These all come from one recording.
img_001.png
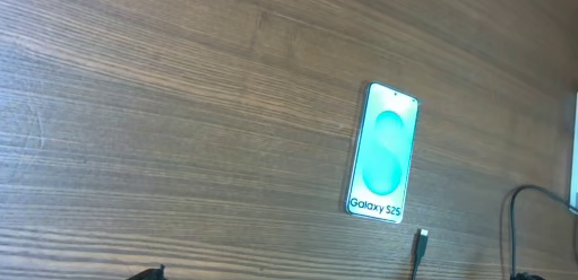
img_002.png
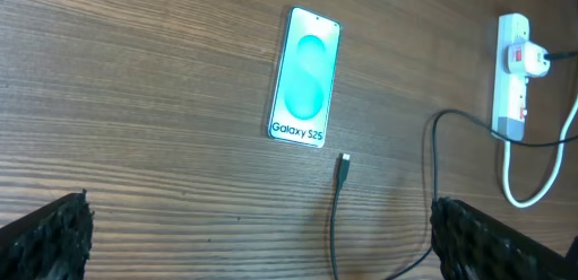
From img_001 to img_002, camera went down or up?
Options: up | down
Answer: down
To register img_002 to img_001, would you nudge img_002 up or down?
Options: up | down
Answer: down
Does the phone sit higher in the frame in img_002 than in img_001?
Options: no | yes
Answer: yes
